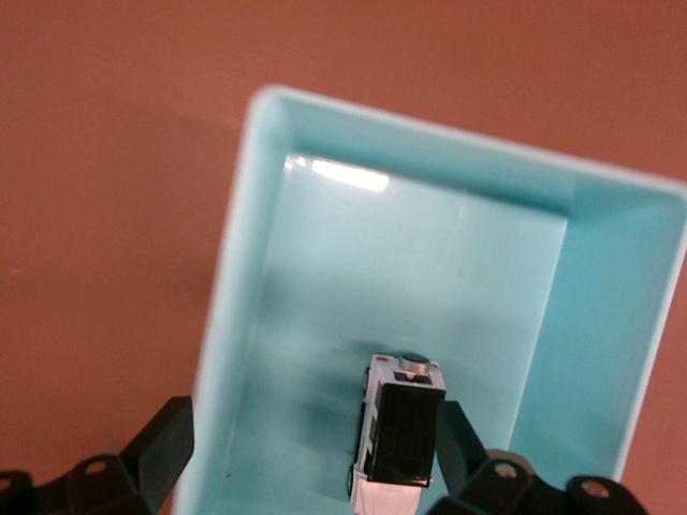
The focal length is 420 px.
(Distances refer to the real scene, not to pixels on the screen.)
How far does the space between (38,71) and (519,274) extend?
38.1cm

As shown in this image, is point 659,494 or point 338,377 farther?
point 659,494

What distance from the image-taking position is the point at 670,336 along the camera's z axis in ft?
1.085

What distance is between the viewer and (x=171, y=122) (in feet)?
0.978

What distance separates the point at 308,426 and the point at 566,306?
0.214m

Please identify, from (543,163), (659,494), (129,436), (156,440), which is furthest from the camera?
(659,494)

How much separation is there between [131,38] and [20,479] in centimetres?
28.0

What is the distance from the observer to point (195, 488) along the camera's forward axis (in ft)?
0.768

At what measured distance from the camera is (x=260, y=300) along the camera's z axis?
31.3cm

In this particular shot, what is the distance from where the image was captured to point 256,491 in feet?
1.069

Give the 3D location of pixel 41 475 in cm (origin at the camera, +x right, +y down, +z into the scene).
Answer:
(-23.4, 16.7, 31.7)

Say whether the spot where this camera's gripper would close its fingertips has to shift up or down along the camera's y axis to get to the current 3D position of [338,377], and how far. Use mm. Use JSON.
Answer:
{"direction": "down", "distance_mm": 31}

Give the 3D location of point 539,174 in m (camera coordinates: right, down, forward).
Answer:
(0.110, -0.048, 0.235)

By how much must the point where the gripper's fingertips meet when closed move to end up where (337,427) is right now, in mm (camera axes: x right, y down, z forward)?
(4, 72, 160)

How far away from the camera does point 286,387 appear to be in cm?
32.0

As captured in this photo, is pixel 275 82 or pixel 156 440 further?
pixel 275 82

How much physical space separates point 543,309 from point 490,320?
0.143 ft

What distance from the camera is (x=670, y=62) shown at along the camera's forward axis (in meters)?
0.311

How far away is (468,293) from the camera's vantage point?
320 mm

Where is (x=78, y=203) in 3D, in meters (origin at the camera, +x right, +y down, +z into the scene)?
(-0.195, -0.041, 0.300)

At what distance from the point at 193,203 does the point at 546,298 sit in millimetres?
279

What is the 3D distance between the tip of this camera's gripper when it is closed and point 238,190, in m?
0.112

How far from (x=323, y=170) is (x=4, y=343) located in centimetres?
27.0

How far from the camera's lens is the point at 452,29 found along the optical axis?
30.2 centimetres

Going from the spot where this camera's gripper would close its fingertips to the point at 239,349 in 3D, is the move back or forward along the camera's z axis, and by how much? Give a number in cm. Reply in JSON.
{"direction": "forward", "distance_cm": 12.3}

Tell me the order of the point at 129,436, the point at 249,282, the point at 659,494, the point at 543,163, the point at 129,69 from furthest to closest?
the point at 659,494 > the point at 129,436 > the point at 129,69 > the point at 249,282 > the point at 543,163
